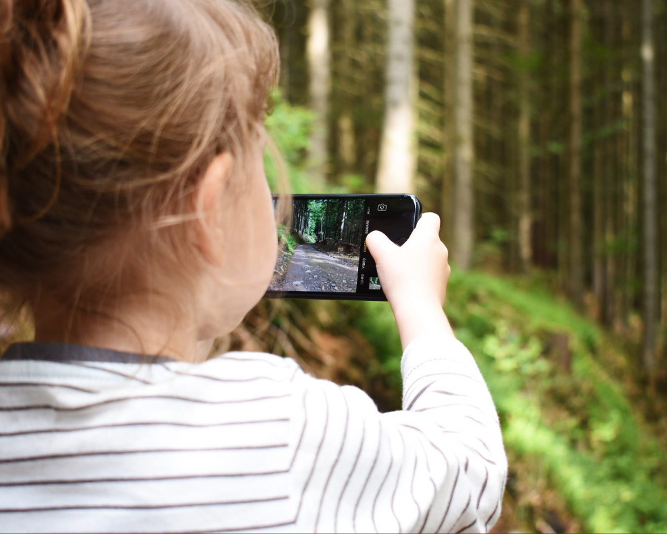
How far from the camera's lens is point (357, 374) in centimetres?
465

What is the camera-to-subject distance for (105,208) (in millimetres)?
841

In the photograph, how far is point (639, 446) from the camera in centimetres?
840

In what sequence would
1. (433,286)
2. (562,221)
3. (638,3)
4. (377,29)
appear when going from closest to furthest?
(433,286), (377,29), (638,3), (562,221)

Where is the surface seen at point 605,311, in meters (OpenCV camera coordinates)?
(9.21, 1.50, 20.44)

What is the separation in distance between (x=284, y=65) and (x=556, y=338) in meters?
8.12

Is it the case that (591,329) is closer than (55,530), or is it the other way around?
(55,530)

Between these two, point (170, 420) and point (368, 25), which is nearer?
point (170, 420)

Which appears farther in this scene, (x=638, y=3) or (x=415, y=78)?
(x=638, y=3)

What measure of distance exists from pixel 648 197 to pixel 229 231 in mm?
14633

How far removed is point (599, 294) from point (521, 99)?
8.43 m

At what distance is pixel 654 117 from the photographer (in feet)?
44.0

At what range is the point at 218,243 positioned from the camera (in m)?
0.93

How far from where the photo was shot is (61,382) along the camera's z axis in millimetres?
830

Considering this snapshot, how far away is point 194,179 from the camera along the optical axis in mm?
886

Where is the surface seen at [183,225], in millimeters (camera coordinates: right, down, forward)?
(-225, -63, 905)

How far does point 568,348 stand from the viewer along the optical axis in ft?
28.7

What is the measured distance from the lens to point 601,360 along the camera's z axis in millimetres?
12375

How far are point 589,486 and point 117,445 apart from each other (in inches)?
231

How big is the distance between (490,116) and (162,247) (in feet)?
76.1

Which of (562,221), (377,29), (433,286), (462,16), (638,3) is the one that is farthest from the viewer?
(562,221)

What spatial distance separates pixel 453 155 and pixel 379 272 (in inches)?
454

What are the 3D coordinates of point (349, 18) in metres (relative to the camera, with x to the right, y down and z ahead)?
(0.37, -5.90, 14.33)
